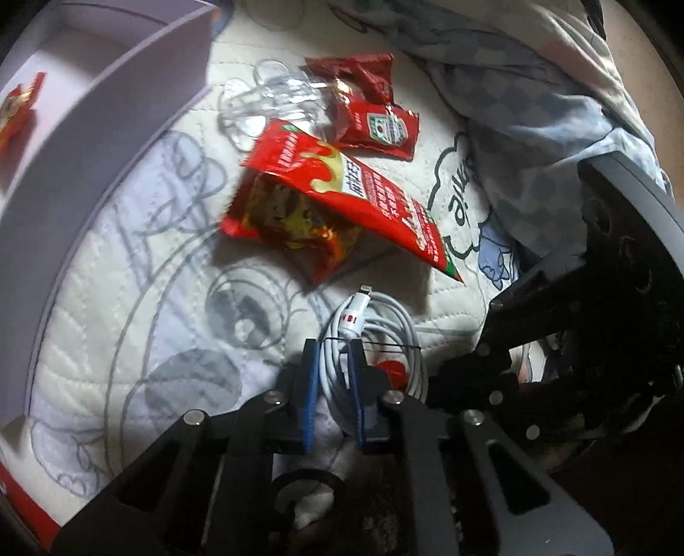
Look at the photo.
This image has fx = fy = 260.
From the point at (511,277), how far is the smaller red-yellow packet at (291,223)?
roughly 258 millimeters

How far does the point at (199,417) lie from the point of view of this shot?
roughly 66 millimeters

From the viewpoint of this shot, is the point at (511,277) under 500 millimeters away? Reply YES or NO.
YES

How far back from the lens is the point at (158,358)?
roughly 92 millimeters

